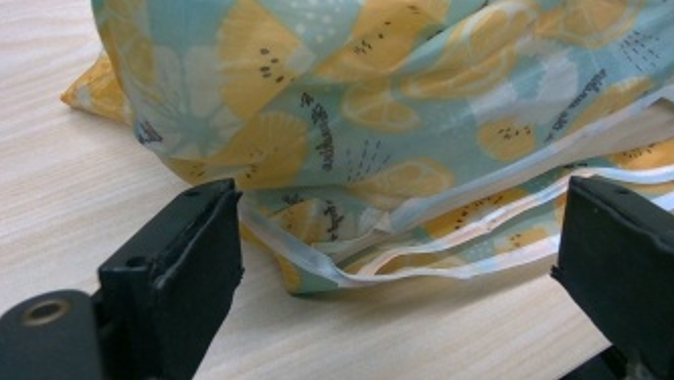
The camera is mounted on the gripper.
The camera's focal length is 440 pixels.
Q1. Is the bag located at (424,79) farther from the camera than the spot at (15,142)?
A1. No.

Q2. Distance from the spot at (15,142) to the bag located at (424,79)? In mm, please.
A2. 185

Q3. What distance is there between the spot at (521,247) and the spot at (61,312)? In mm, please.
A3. 159

